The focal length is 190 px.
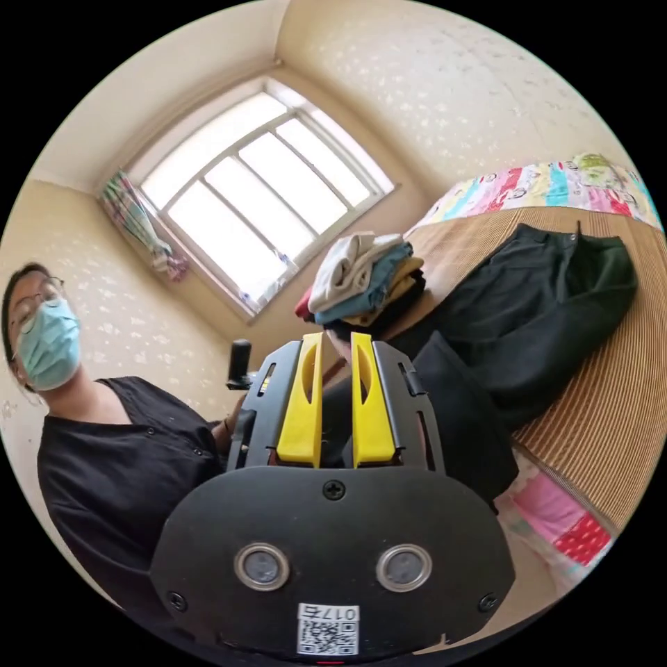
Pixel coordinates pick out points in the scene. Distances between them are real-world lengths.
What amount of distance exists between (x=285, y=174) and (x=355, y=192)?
2.277ft

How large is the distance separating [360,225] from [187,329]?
1.594m

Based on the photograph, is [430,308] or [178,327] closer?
[430,308]

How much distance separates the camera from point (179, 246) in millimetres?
1191

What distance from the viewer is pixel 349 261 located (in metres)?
0.487

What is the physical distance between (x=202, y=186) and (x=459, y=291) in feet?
7.119

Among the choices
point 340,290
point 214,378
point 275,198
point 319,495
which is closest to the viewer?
point 319,495

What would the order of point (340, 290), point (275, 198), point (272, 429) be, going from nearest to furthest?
point (272, 429)
point (340, 290)
point (275, 198)

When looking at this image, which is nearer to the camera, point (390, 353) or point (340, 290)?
point (390, 353)

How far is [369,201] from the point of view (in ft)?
4.999

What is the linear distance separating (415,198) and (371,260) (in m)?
1.648

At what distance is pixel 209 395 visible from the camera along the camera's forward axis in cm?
89.2

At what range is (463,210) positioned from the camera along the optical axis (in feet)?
2.618

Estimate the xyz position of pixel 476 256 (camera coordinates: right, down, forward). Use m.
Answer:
(0.486, -0.285, 0.519)

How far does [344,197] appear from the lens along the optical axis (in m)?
1.560

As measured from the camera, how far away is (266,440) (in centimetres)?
6.2

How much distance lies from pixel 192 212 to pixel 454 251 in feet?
6.707

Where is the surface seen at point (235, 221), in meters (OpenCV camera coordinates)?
(-0.871, -1.042, 1.397)

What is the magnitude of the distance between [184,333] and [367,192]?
2036 millimetres

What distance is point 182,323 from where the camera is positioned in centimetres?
112.2

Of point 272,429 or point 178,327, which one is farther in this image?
point 178,327

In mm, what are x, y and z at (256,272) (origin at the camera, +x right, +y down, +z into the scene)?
(-673, -584, 1557)

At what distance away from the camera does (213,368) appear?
109.8cm
